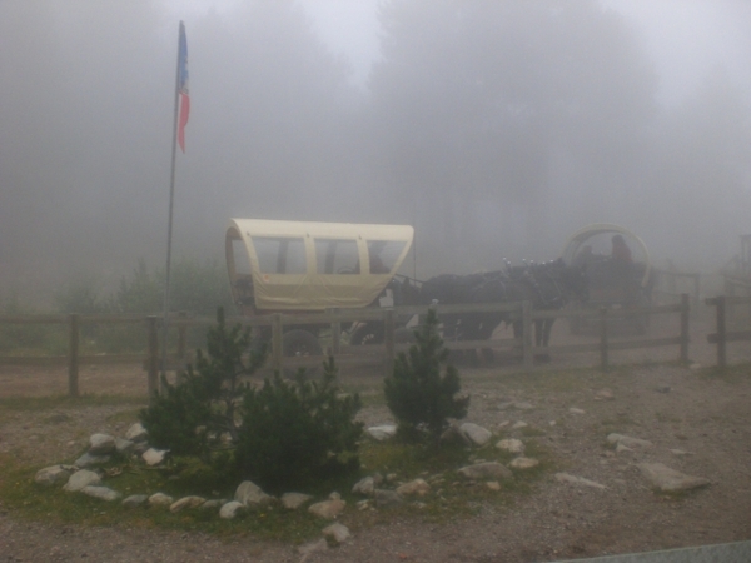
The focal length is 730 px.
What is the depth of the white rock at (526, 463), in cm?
644.1
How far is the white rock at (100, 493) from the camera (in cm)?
588.7
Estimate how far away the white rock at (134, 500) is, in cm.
570.3
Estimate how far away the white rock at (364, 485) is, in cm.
576.6
